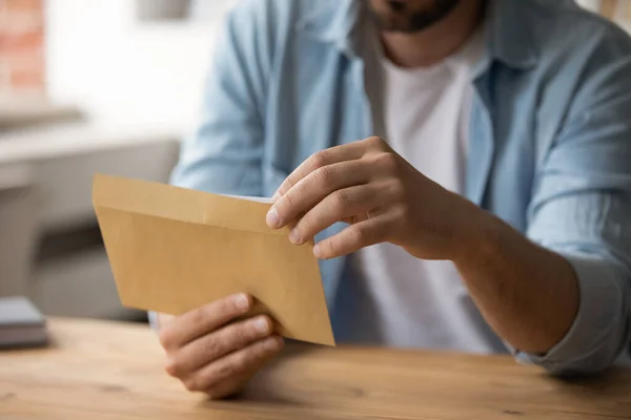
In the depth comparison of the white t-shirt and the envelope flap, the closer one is the envelope flap.
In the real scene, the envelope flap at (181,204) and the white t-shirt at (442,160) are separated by 0.397m, point to point.
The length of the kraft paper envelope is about 0.185m.
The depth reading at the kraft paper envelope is 0.984m.
